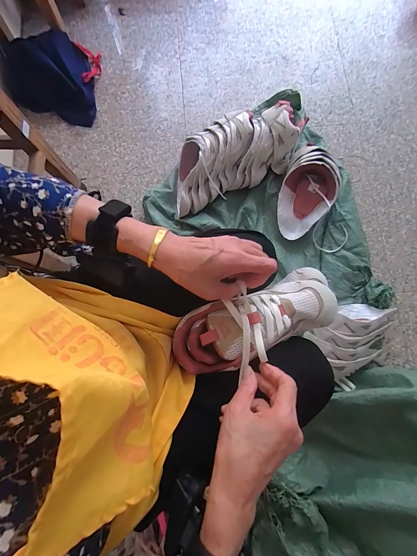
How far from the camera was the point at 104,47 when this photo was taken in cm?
111.3

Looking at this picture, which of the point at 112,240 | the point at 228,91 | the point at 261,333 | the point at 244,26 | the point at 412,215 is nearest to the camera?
the point at 112,240

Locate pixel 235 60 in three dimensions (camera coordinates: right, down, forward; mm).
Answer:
(110, -900, 1065)

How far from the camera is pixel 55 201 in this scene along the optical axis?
27.4 centimetres

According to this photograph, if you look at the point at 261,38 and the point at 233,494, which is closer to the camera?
the point at 233,494

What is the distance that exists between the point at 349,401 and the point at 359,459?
156 mm

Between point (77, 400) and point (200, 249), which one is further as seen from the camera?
point (200, 249)

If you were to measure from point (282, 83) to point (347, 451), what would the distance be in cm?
125.8

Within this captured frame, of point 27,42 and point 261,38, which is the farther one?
point 261,38

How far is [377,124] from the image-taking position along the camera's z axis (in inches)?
38.35

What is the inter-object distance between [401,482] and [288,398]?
1.745 feet

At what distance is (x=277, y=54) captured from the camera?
1055 millimetres

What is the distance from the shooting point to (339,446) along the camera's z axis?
0.67m

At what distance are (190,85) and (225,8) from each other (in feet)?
1.70

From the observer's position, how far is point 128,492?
8.58 inches

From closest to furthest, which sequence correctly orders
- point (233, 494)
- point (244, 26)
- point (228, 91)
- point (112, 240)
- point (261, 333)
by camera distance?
point (233, 494) → point (112, 240) → point (261, 333) → point (228, 91) → point (244, 26)

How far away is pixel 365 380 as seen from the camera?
65.0 centimetres

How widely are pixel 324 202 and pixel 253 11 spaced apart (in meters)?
1.04

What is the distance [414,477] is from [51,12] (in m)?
1.70

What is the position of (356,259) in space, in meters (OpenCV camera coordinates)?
(0.461, -0.058, 0.802)

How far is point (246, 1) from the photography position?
3.882ft

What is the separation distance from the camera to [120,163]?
0.92 meters

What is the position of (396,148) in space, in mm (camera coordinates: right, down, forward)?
(688, -472, 941)
